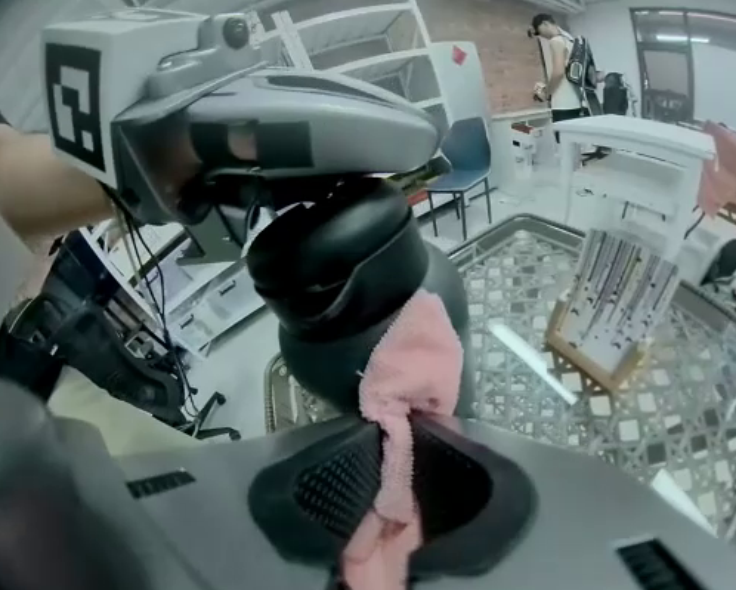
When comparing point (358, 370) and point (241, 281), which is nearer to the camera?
point (358, 370)

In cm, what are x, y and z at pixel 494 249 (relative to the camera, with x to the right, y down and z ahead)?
(23.6, -8.9, 37.5)

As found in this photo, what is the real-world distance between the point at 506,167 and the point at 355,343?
2899 mm

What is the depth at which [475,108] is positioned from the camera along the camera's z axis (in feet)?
5.010

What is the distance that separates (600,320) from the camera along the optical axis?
14.2 cm

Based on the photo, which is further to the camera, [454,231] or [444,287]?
[454,231]

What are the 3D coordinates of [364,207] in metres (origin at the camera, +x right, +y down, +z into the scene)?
(-0.002, -0.037, 0.091)

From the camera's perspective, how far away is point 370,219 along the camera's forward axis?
9.0cm

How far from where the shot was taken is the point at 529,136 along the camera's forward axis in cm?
170.3

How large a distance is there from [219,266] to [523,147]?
10.352ft

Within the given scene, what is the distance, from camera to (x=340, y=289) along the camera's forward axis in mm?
93

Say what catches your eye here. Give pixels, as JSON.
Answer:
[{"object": "mesh table", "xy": [631, 411]}, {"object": "pink cloth", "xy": [416, 368]}, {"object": "dark kettle", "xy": [333, 278]}]

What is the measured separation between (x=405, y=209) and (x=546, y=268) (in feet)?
1.088

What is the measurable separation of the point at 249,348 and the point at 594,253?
2054 millimetres

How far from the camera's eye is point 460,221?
5.932 feet

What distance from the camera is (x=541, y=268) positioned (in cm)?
29.8

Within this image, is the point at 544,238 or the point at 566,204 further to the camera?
the point at 566,204

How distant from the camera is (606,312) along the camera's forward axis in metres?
0.135
